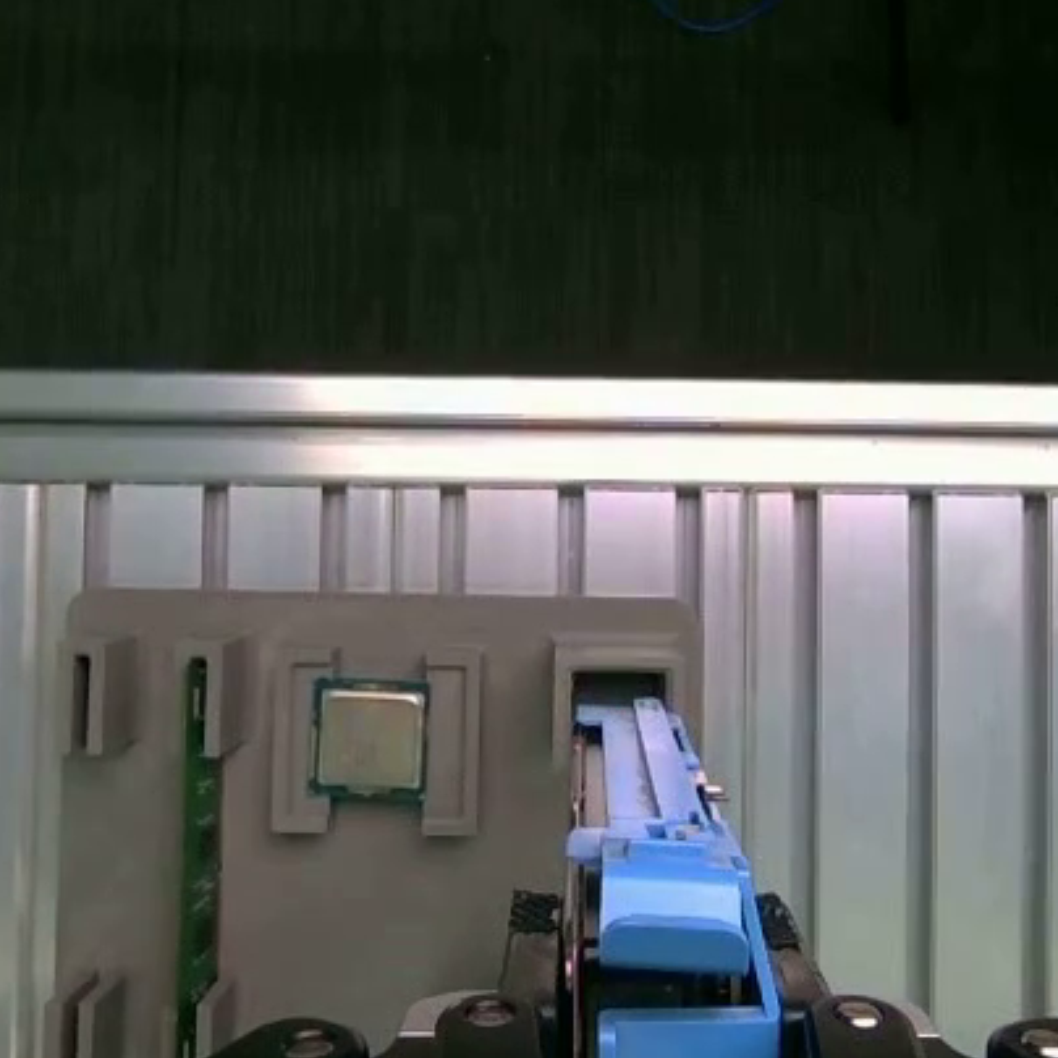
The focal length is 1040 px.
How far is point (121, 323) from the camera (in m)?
1.15
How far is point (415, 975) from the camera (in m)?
0.33
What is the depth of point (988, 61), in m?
1.20
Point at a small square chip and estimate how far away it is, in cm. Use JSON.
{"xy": [370, 721], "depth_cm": 32.5}
